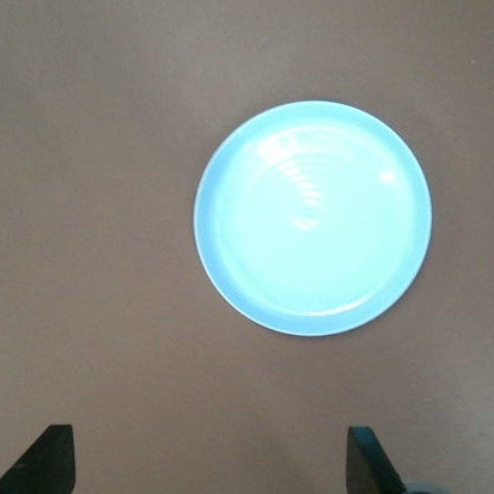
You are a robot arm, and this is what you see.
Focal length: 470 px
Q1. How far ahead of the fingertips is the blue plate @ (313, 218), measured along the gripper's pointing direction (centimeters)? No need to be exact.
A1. 22 centimeters

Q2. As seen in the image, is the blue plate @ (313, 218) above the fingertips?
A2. yes

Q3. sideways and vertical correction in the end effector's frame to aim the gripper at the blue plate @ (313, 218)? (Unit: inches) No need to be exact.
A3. 3 inches right; 4 inches up

